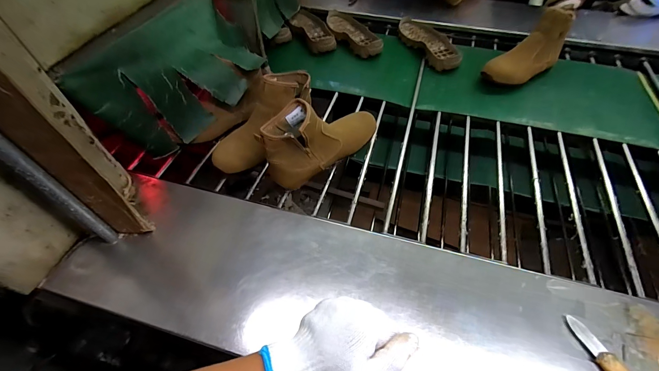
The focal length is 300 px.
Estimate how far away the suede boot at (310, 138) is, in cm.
57.8
